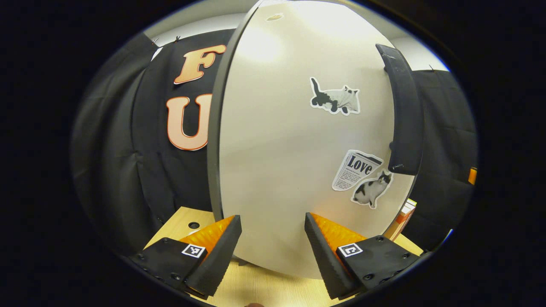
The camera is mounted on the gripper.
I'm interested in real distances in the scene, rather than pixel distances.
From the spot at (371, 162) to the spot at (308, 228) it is 0.107 m.
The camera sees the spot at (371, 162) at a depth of 0.123 m.
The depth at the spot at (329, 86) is 0.119 m.
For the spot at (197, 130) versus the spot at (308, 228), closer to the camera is the spot at (308, 228).
